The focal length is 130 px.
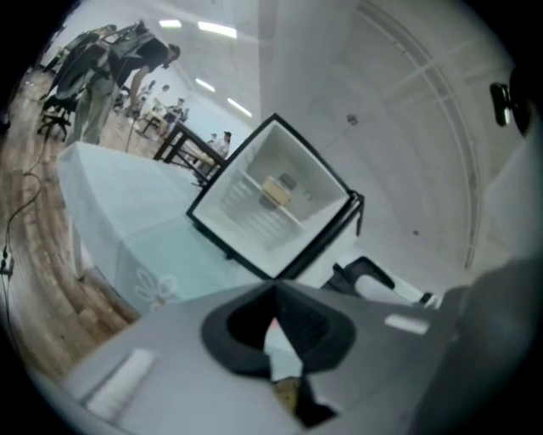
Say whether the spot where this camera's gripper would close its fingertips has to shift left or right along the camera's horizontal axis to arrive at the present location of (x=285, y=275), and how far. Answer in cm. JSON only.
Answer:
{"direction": "right", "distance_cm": 3.5}

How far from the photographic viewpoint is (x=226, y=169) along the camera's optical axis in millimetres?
373

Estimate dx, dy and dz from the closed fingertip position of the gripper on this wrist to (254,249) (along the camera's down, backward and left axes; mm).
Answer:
(78, -410, 84)

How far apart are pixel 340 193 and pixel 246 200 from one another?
1.326 ft

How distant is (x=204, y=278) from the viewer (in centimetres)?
27.2

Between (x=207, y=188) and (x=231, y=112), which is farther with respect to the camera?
(x=231, y=112)

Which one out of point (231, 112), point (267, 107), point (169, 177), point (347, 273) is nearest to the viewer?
point (169, 177)

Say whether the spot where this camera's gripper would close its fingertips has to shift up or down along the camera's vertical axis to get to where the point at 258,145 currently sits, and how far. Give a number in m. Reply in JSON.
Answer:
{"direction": "up", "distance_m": 0.305}

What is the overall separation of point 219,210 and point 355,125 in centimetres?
248.1

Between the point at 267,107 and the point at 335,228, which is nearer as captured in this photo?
the point at 335,228

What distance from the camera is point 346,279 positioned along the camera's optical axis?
26.49 inches

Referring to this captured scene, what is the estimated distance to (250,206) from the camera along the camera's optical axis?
597 mm

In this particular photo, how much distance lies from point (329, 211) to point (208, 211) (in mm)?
455

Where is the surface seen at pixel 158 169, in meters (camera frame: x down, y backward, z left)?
(-0.232, -0.471, 0.552)

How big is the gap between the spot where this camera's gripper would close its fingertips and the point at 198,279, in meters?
0.249

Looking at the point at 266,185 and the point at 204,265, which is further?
the point at 266,185

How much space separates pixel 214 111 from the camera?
3104 mm

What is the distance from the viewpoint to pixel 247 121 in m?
3.327

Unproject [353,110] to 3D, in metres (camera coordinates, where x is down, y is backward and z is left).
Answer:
(-1.774, -1.546, -1.329)

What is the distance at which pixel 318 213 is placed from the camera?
51.0cm

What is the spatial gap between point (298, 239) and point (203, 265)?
350mm

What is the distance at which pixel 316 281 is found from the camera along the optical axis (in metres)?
0.574

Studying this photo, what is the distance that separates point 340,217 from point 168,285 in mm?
498

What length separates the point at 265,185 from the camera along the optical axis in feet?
1.364

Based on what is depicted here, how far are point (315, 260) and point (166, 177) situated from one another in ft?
2.423

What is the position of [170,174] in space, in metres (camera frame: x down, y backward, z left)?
(-0.225, -0.543, 0.537)

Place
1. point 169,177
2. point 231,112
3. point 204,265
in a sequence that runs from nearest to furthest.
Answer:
1. point 204,265
2. point 169,177
3. point 231,112
